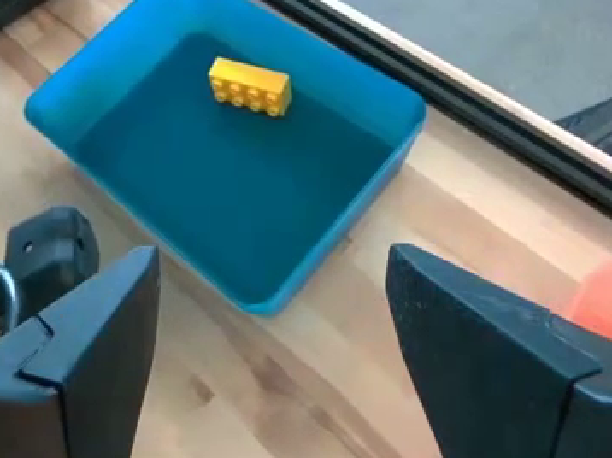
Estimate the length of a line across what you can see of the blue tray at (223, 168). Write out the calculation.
Actual size ≈ 19.4 cm
Edges: (140, 221), (301, 30)
Size in pixels = √((301 − 140)² + (221 − 30)²) = 250 px
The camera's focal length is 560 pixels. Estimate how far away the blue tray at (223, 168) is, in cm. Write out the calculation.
Depth = focal length × actual size / size in pixels = 560 × 19.4 / 250 = 43.5 cm
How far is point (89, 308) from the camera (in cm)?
7.8
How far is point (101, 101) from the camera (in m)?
0.489
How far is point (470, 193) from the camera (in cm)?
40.6
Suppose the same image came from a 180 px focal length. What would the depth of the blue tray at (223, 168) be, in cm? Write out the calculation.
Depth = focal length × actual size / size in pixels = 180 × 19.4 / 250 = 14.0 cm
